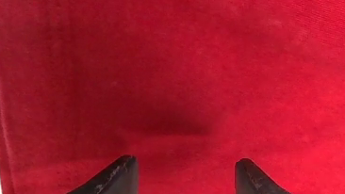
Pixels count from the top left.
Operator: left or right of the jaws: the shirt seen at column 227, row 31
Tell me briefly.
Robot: Right, I think.
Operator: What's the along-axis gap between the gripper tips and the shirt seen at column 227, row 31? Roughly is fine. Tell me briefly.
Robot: Around 3 centimetres forward.
